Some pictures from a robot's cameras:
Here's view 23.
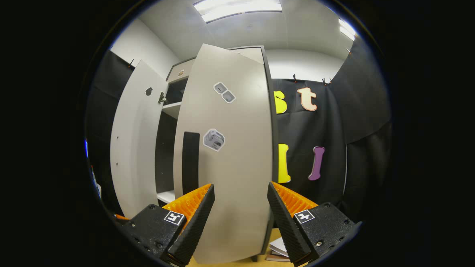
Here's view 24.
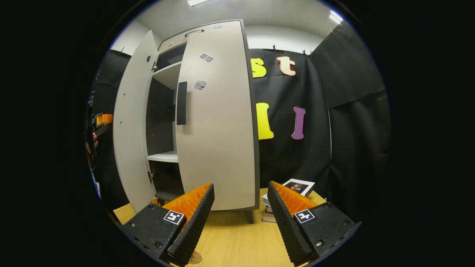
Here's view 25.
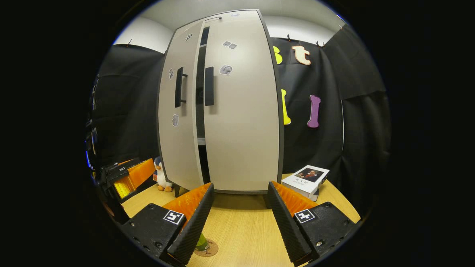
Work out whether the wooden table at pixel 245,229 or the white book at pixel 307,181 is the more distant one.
the white book
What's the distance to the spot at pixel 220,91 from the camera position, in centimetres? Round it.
35 centimetres
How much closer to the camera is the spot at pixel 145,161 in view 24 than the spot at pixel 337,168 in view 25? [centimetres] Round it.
34 centimetres
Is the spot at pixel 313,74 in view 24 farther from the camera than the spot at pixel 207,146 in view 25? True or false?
true
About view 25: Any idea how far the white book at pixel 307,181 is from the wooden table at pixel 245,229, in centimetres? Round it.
33 centimetres
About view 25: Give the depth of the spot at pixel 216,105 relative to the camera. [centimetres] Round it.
36 centimetres
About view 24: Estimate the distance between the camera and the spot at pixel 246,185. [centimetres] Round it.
34 centimetres
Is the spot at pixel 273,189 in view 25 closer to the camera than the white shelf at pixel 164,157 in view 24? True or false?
true
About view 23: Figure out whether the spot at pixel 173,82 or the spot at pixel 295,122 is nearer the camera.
the spot at pixel 173,82
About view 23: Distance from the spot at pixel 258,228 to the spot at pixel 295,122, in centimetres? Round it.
75 centimetres
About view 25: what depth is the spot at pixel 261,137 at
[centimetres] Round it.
35 centimetres
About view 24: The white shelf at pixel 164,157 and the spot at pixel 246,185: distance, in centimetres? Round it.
41 centimetres
